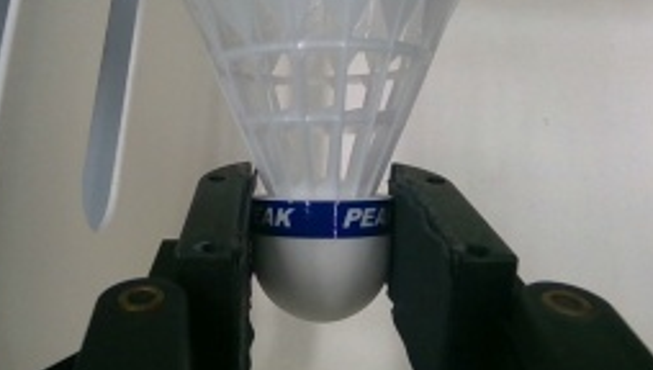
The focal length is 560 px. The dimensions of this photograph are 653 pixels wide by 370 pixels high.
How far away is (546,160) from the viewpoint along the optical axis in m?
0.247

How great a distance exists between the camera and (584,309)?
0.230ft

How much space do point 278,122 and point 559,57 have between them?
0.708ft

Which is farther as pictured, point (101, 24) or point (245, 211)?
point (101, 24)

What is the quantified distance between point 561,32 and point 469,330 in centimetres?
22.1

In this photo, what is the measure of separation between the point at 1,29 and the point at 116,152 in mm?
148

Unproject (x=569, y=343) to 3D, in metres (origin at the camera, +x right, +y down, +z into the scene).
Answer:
(0.026, 0.017, 0.063)

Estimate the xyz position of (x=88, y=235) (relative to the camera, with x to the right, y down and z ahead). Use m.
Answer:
(-0.055, 0.012, 0.124)

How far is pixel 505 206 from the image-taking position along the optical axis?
242 millimetres

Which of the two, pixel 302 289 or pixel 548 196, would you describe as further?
pixel 548 196

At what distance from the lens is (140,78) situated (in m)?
0.157

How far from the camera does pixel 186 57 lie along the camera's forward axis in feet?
0.617

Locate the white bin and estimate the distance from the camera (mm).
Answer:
(623, 116), 253 mm

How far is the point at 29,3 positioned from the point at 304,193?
2.51 inches

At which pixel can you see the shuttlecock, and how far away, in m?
[325, 91], 0.073 m

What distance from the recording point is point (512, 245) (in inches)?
9.39

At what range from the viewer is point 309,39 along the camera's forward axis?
7.0 cm

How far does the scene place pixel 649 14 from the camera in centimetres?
25.6

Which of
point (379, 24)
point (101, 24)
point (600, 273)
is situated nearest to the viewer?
point (379, 24)
